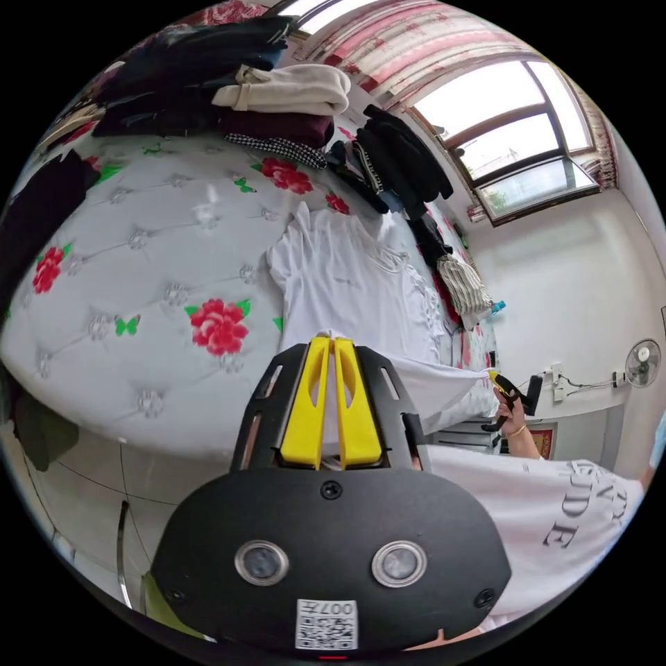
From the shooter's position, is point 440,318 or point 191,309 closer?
point 191,309

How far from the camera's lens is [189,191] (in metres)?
0.23

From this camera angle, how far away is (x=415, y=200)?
45.7cm

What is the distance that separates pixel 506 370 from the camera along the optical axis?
1384 millimetres

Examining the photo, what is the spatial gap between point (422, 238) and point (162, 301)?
0.93 m

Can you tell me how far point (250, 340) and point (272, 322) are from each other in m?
0.05

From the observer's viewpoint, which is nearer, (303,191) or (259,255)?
(259,255)

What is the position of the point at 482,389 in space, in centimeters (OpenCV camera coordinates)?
(100.0, 34.3, 107.6)

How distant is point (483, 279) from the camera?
5.525ft

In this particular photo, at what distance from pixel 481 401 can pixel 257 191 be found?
58.18 inches

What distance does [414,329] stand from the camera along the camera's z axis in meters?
0.54

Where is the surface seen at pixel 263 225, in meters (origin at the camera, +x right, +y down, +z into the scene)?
(-0.132, -0.208, 0.312)

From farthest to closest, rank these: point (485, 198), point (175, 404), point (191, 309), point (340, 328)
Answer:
point (485, 198) → point (340, 328) → point (191, 309) → point (175, 404)

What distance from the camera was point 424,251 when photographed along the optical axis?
2.516 feet

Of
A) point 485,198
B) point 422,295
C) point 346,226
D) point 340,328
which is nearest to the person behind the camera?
point 340,328

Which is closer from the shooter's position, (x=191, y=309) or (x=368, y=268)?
(x=191, y=309)

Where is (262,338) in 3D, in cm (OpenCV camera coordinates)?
(-10.6, -0.1, 27.6)

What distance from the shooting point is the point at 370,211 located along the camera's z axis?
0.57 m

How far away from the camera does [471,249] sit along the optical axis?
178.9cm

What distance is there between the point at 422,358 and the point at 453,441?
165.4cm

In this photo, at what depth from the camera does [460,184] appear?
4.241 feet

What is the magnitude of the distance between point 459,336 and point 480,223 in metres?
1.84

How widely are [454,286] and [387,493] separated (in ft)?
2.97
